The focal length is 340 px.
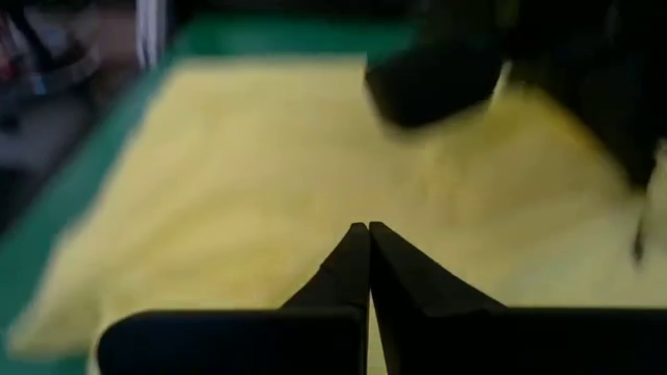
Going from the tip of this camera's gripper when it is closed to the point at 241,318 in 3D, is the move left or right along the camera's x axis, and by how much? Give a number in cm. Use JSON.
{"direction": "left", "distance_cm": 2.0}

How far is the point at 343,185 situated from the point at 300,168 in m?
0.03

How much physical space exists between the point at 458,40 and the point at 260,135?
0.583ft

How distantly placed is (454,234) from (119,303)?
19.4cm

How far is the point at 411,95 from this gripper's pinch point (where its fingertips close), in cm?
5.7

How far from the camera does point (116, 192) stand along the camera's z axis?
9.22 inches

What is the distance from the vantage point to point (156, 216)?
0.711 feet

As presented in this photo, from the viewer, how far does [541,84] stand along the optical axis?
0.14 metres

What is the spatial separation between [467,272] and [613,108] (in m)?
0.10

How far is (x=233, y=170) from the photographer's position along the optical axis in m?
0.24

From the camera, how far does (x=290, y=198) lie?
0.23 meters

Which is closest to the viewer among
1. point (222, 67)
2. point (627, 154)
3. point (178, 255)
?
point (627, 154)

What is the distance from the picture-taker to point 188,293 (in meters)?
0.18

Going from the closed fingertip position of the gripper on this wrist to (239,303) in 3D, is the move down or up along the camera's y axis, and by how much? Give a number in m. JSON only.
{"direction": "down", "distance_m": 0.042}

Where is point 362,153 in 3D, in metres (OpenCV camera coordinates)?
(0.022, -0.026, 0.250)

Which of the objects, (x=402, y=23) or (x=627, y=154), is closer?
(x=627, y=154)

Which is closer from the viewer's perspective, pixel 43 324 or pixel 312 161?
pixel 43 324

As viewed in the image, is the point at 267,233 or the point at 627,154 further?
the point at 267,233

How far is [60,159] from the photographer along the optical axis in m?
0.26

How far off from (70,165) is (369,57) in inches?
11.09

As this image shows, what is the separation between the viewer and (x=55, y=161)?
0.859 feet

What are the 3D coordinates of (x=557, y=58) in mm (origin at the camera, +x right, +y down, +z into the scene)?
(88, -51, 131)

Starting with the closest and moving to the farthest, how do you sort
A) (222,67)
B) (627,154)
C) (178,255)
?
(627,154) → (178,255) → (222,67)

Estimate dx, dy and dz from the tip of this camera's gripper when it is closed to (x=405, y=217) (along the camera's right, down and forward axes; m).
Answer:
(0.036, -0.001, 0.106)

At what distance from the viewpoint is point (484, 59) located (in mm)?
118

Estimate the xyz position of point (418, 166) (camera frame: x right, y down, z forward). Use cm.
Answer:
(6.1, -1.6, 24.1)

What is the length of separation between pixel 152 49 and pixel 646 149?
416 mm
